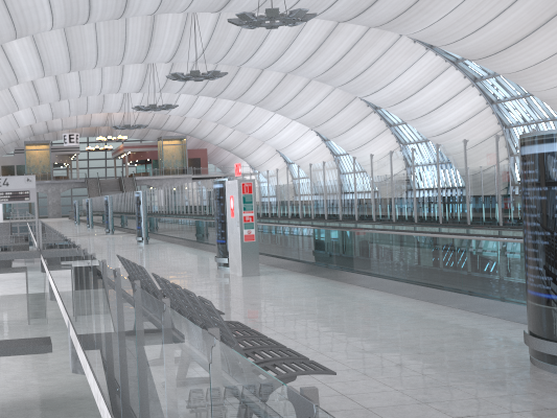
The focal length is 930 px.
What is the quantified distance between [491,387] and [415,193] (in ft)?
31.7

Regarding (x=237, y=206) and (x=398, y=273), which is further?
(x=237, y=206)

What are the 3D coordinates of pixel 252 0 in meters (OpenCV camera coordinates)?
(-1.41, -11.12, 49.40)

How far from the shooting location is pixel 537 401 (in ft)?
21.3

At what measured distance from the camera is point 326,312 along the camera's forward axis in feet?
38.0

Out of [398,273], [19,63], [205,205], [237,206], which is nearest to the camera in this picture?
[398,273]

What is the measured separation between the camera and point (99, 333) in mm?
7069

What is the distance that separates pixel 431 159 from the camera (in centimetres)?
1584

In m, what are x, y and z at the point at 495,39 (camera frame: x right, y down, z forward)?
(11.78, -9.28, 51.94)

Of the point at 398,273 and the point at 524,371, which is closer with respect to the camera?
the point at 524,371

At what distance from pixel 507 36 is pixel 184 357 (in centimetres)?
5071

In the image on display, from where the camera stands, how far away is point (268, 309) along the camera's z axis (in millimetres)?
12123

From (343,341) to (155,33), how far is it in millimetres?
55586

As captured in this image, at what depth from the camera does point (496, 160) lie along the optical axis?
44.9 ft

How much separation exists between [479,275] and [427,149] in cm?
506

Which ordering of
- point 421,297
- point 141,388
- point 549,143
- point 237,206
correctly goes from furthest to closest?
point 237,206, point 421,297, point 549,143, point 141,388

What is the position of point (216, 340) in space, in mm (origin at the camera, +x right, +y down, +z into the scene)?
(-183, 387, 2740)

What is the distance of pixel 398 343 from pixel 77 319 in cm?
345

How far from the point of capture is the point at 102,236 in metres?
41.8

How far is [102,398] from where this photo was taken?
23.8 ft

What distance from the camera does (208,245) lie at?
26.2m

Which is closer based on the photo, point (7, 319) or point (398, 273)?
point (398, 273)

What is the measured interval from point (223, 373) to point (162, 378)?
1.27 meters
